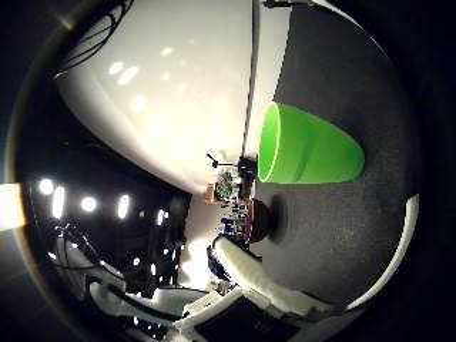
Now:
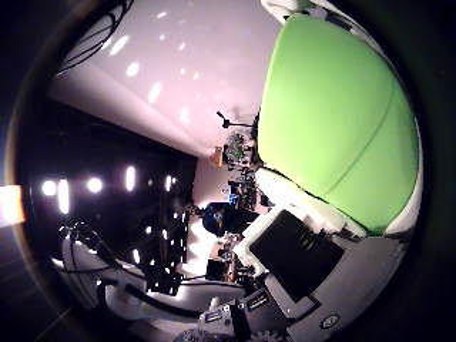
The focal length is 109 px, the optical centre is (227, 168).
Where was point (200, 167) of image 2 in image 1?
[193, 203]
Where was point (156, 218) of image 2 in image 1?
[144, 252]
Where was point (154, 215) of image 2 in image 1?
[143, 249]
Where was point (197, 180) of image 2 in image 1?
[190, 216]
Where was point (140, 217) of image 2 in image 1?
[128, 248]
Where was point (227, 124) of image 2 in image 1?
[216, 165]
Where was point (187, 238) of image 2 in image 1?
[177, 276]
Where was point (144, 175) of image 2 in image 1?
[137, 205]
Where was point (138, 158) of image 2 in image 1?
[133, 188]
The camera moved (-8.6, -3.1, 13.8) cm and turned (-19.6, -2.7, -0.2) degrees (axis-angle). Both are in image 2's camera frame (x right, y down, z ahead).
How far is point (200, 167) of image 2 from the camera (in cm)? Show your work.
Same point in image 1: (193, 203)
Lens distortion: small
Corrected for the turn = (193, 203) rotated by (19.6, 2.7, 0.2) degrees = (200, 164)
Disparity in y = 164 - 167 = -3 px, too small to triangulate
Depth ≈ 689.3 cm
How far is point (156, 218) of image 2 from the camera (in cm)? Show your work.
Same point in image 1: (144, 252)
Lens distortion: too large to triangulate
Depth ≈ 383.6 cm
